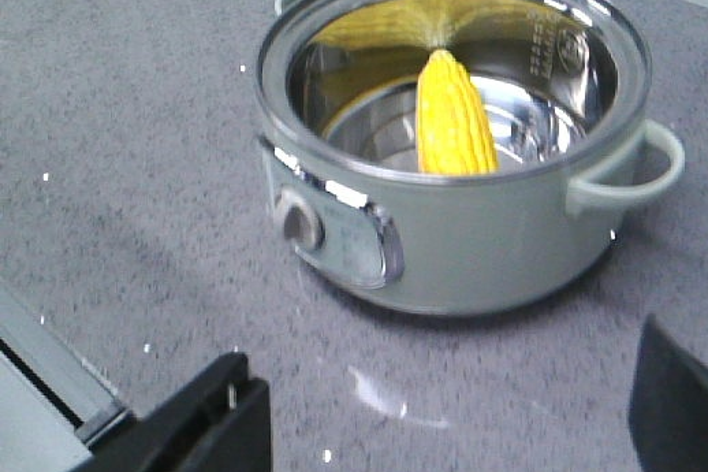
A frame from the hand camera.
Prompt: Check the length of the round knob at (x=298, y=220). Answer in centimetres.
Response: 3.6 centimetres

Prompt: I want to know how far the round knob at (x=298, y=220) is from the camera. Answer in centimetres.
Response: 37.6 centimetres

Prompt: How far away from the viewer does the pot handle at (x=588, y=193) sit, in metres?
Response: 0.344 metres

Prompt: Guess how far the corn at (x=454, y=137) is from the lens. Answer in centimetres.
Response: 41.6 centimetres

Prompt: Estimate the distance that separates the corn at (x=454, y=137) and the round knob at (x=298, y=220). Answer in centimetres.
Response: 11.0 centimetres

